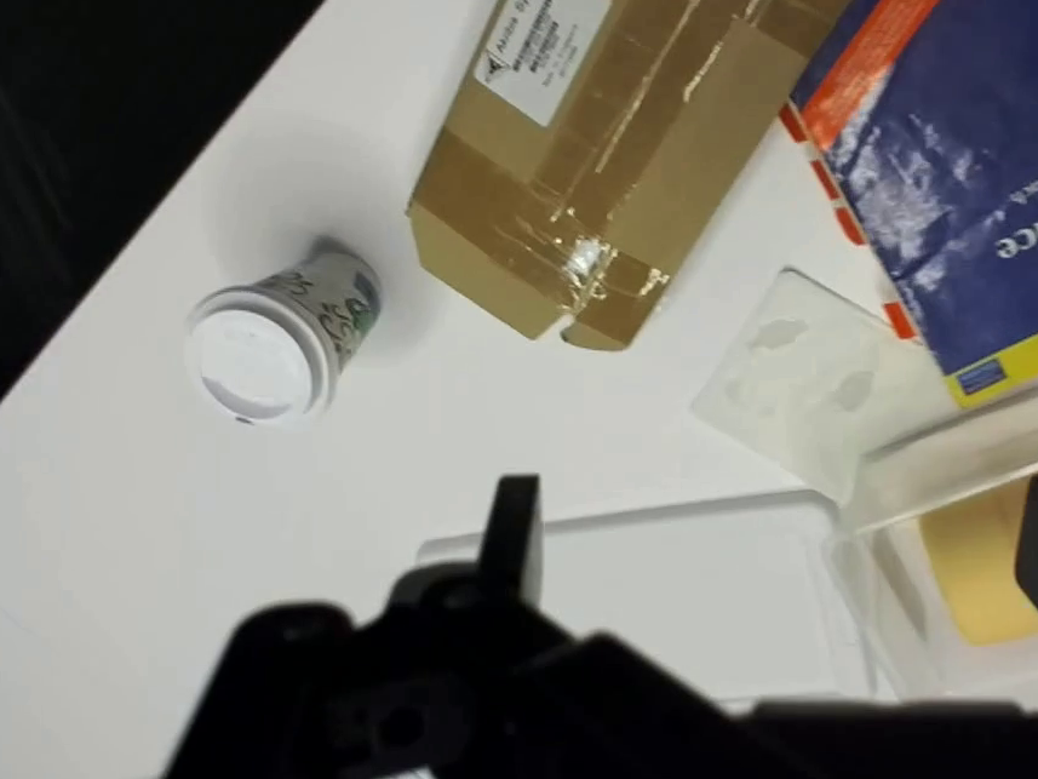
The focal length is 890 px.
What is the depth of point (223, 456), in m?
0.729
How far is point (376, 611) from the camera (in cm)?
77.8
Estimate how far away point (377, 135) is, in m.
0.576
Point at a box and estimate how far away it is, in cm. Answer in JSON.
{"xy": [637, 63], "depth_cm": 46.4}
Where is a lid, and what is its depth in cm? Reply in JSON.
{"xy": [256, 358], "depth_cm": 51.0}
